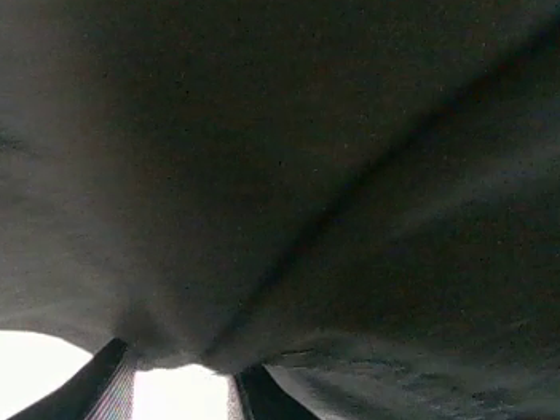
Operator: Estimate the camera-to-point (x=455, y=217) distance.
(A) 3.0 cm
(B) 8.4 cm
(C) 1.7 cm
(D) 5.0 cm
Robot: B
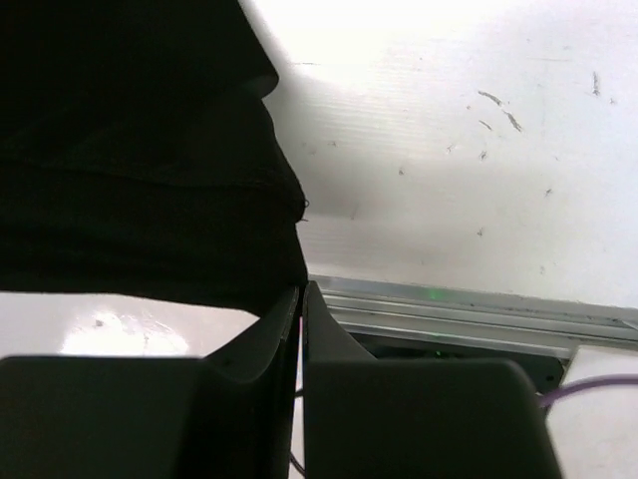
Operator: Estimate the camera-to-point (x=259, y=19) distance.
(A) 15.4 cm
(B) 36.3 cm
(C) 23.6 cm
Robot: C
